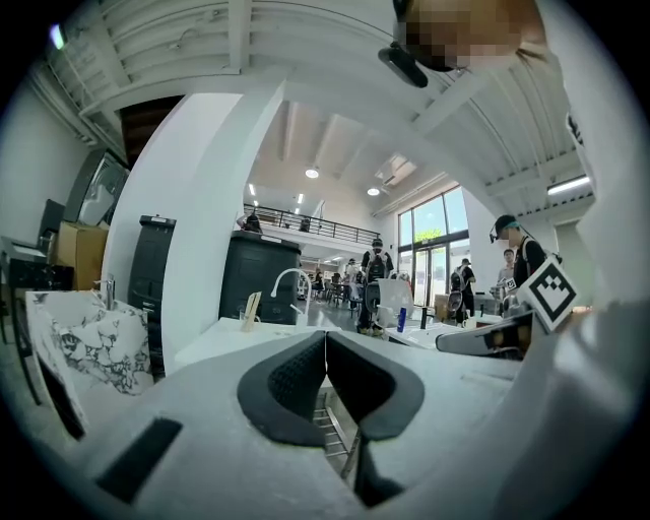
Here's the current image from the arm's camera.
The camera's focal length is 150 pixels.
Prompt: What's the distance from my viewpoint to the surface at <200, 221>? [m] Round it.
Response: 0.58

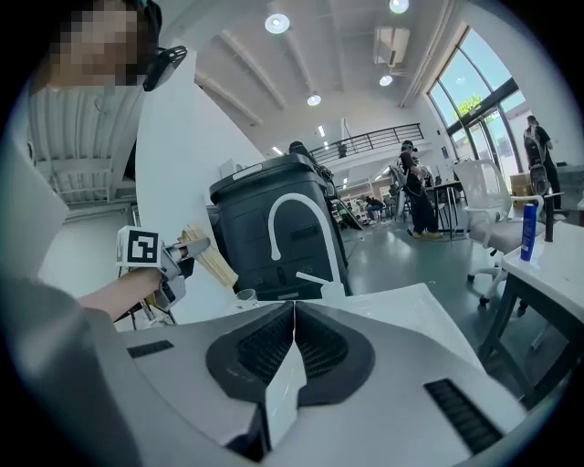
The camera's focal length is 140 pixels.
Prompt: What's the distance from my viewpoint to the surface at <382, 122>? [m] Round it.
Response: 3.88

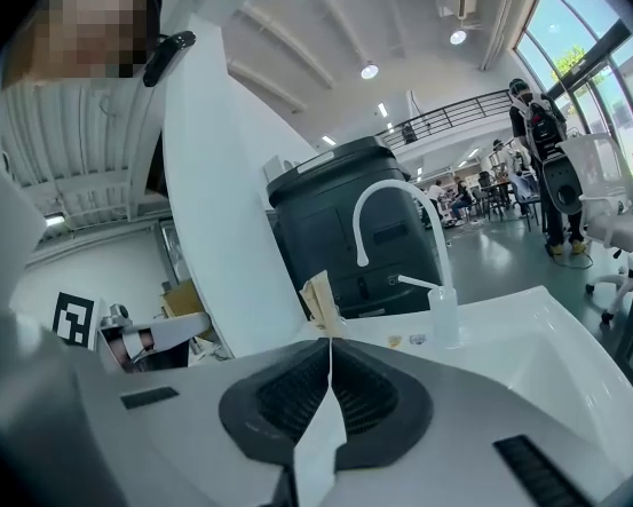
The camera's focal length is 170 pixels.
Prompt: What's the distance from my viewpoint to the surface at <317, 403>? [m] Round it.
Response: 0.09

